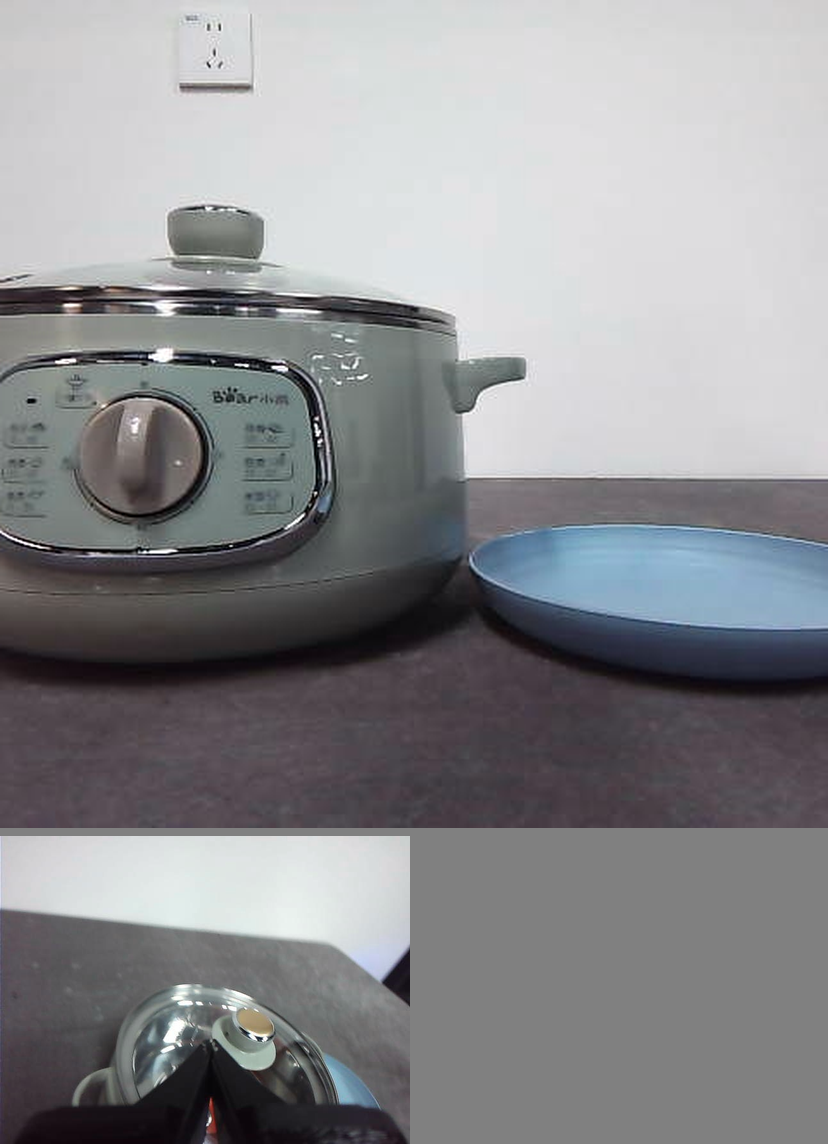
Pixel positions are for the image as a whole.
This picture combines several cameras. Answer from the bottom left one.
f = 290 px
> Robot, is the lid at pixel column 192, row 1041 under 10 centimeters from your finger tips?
no
